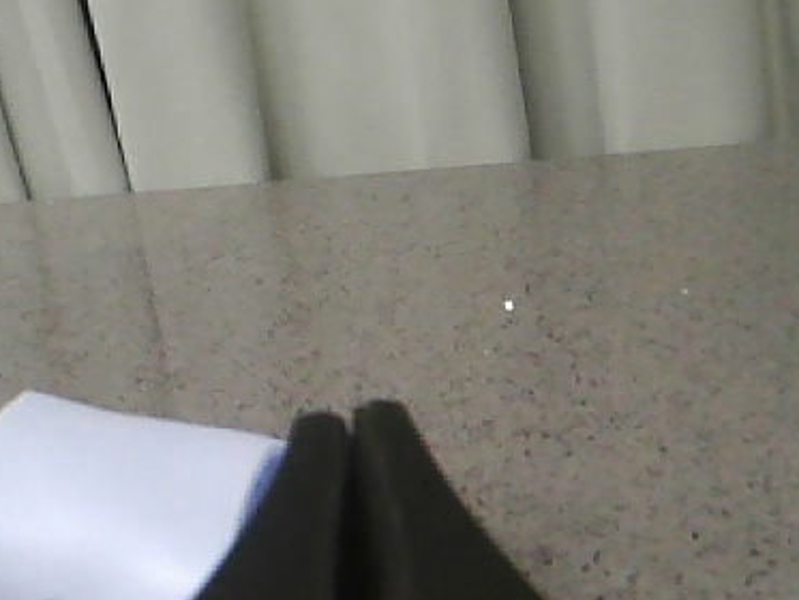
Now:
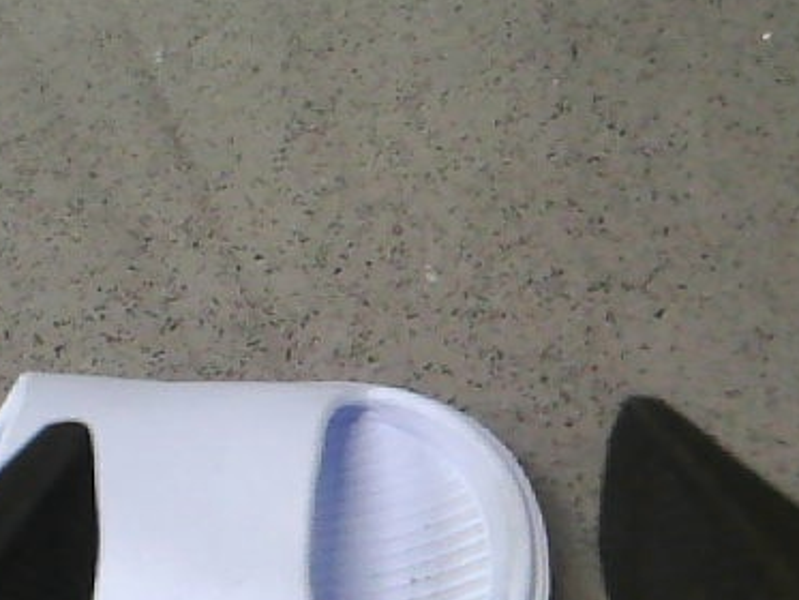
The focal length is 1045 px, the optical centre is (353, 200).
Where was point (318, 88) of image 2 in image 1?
[309, 296]
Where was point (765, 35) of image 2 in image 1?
[684, 290]
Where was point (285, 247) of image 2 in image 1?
[260, 392]
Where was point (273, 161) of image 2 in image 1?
[260, 338]
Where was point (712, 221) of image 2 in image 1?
[622, 398]
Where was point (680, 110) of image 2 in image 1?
[607, 329]
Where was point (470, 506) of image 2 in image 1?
hidden
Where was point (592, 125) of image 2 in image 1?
[534, 333]
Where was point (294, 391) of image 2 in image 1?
[250, 436]
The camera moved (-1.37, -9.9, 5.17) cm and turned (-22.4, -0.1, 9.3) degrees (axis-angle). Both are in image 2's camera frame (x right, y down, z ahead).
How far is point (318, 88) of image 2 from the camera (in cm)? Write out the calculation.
Same point in image 1: (309, 296)
Lens distortion: small
With the camera's turn undone = (309, 296) rotated by (22.4, 0.1, -9.3) degrees = (291, -114)
Parallax in y = -114 - 88 = -202 px
Pixels from centre = -114 - 200 = -314 px
Depth = (focal length × move down - pixels from centre × move ahead) / parallax = (1045 × (-9.9) - (-314) × 5.17) / (-202) = (-10345.5 - (-1623.38)) / (-202) = -8722.12 / (-202) = 43.2 cm
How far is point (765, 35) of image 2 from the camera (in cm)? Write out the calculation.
Same point in image 1: (684, 290)
Lens distortion: small
With the camera's turn undone = (684, 290) rotated by (22.4, 0.1, -9.3) degrees = (680, -187)
Parallax in y = -187 - 35 = -222 px
Pixels from centre = -187 - 200 = -387 px
Depth = (focal length × move down - pixels from centre × move ahead) / parallax = (1045 × (-9.9) - (-387) × 5.17) / (-222) = (-10345.5 - (-2000.79)) / (-222) = -8344.71 / (-222) = 37.6 cm
